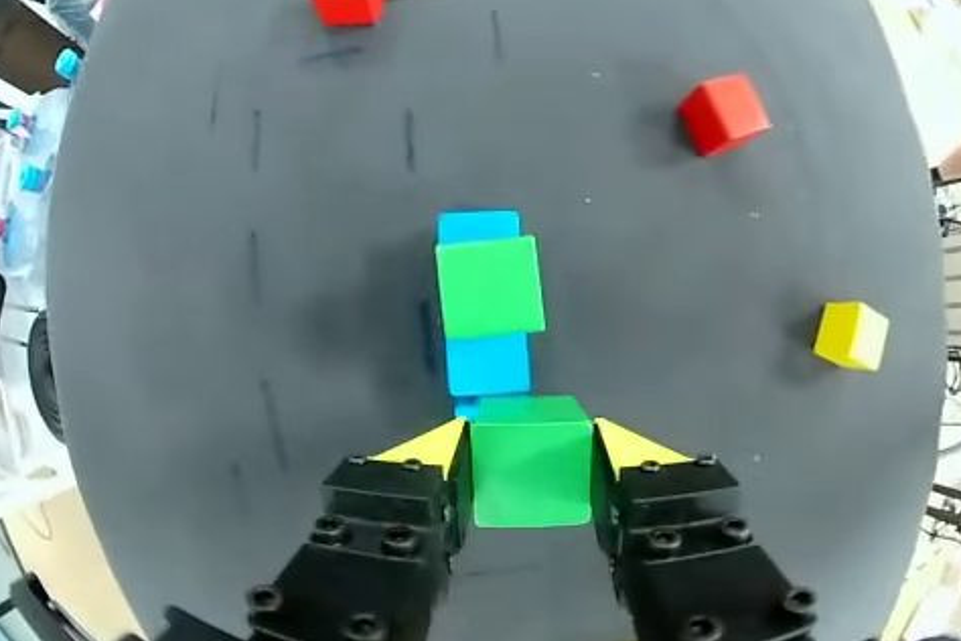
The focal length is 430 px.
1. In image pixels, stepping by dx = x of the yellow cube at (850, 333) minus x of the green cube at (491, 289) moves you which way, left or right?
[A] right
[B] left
[A]
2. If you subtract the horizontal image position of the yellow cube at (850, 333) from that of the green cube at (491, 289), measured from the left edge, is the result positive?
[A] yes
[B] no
[B]
